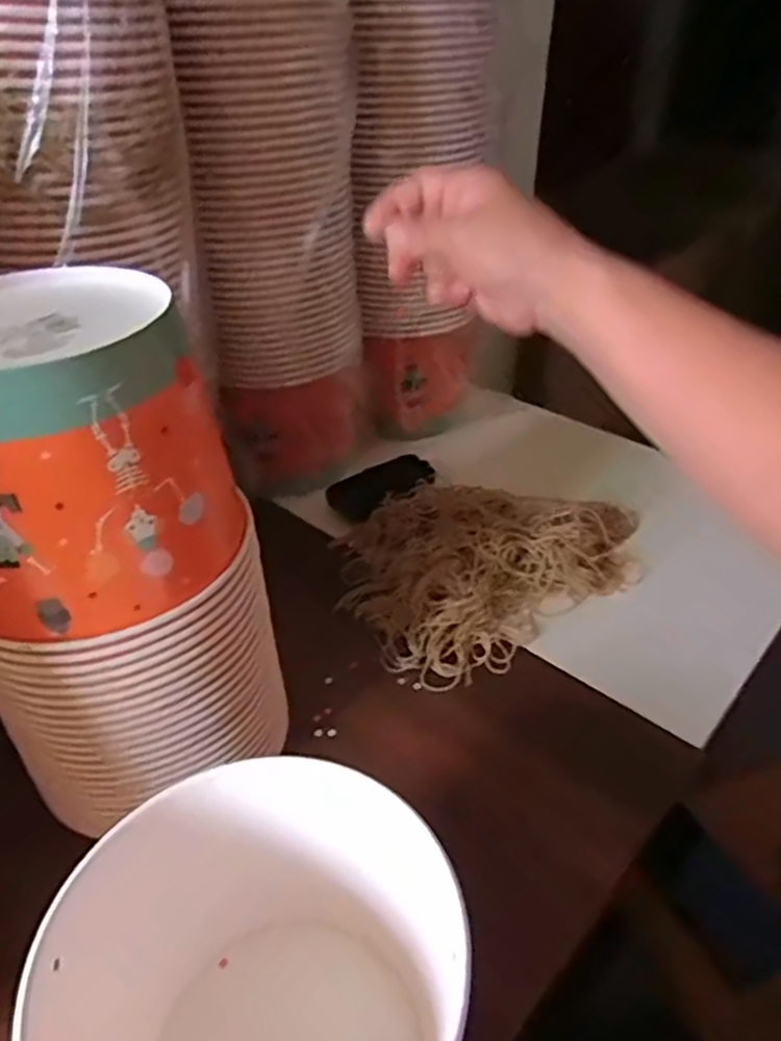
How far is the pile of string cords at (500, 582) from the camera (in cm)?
62.6
